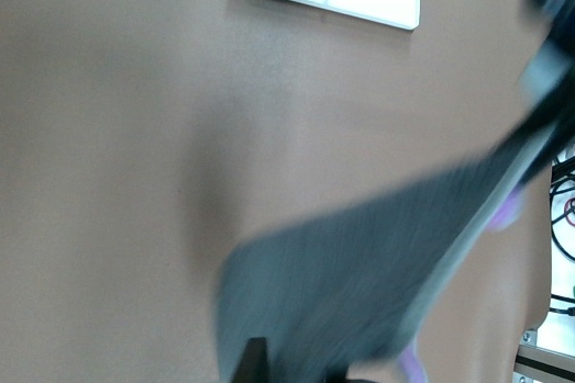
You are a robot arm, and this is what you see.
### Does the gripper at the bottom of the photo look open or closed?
Its dark tips look apart, so open, though blur and fabric make it hard to be certain.

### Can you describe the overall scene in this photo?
A blurry grey piece of fabric hangs over a plain tan surface, with dark gripper parts at the bottom edge and bits of purple showing beside the fabric. A white object with a dark border is partly visible at the top. At the right edge, beyond the surface, there are black cables and a metal frame piece.

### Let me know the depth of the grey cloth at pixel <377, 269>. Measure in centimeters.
16.4 centimeters

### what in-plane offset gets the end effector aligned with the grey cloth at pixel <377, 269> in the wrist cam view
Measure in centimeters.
right 3.1 centimeters and up 3.5 centimeters

